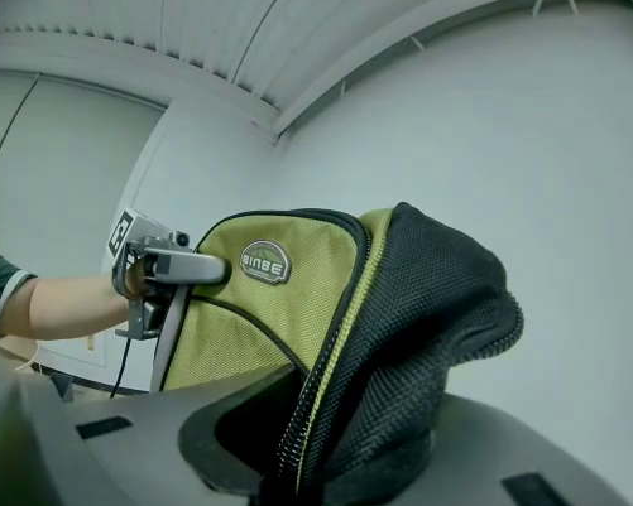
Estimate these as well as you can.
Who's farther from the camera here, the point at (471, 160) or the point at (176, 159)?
The point at (176, 159)
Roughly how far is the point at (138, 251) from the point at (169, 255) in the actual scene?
0.060 metres
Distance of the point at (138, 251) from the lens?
0.169 metres
